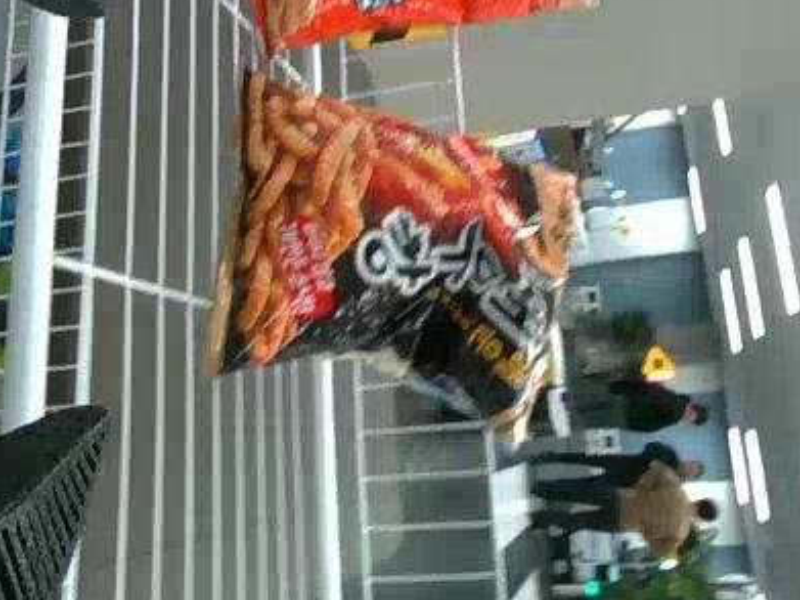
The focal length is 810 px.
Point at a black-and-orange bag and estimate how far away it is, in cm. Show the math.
Position in the image: (395, 254)
Edge pixels: (233, 221), (558, 296)
Size in pixels = sqrt((558 - 233)^2 + (296 - 221)^2) = 334 px
Physical size: about 17.2 cm
Depth = focal length * physical size / size in pixels = 810 * 17.2 / 334 = 41.7 cm
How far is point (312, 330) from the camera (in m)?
0.377
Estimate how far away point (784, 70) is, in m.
2.055
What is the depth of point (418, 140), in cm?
41.5
